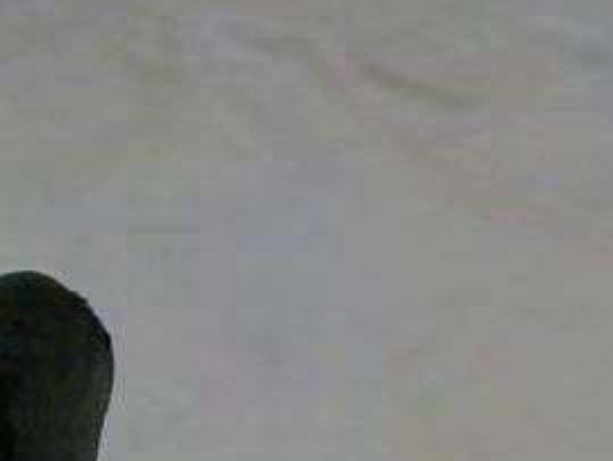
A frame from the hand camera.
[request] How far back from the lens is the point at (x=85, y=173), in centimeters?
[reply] 45.8 cm
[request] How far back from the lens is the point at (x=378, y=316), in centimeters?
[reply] 33.7 cm
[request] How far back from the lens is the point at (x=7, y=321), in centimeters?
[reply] 8.8 cm
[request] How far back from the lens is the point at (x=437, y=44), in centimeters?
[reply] 48.9 cm
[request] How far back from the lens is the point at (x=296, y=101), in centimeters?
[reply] 47.2 cm
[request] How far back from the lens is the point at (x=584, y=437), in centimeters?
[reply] 27.6 cm
